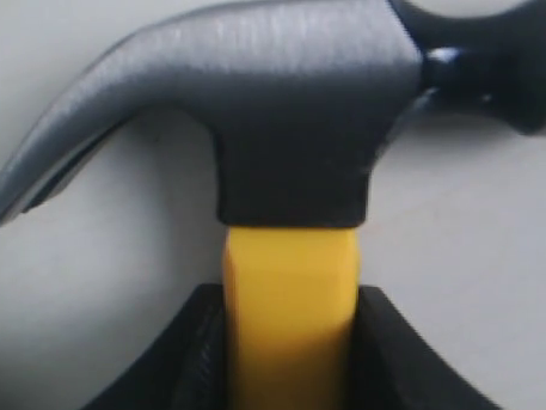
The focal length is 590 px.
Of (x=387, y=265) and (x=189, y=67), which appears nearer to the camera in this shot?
(x=189, y=67)

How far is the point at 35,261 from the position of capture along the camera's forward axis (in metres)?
0.137

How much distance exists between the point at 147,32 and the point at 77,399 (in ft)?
0.314

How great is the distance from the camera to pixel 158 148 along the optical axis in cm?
12.4

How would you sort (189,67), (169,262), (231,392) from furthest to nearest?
1. (169,262)
2. (231,392)
3. (189,67)

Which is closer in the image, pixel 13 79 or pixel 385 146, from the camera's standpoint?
pixel 385 146

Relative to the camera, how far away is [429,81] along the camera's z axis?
85 mm

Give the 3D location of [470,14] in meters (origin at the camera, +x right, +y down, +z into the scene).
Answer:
(0.037, -0.035, 0.108)

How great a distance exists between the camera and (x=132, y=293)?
136mm

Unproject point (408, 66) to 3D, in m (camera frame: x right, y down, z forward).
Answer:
(0.020, -0.020, 0.084)

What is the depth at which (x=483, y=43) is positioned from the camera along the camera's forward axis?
8.4cm

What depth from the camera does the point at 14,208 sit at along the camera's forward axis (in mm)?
110

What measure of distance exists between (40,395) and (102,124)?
0.271 feet

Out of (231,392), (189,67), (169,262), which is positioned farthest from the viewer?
(169,262)

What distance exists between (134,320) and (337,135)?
74mm

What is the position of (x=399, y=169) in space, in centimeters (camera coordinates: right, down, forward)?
(2.5, -0.7, 11.8)

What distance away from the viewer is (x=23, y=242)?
13.6 cm

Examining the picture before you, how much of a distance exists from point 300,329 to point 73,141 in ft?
0.161

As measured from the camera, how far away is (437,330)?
127 millimetres

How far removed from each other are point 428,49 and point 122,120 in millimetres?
50

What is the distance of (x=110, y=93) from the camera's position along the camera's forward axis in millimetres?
92

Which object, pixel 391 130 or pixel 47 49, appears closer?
pixel 391 130

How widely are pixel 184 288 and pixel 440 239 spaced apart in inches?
2.22
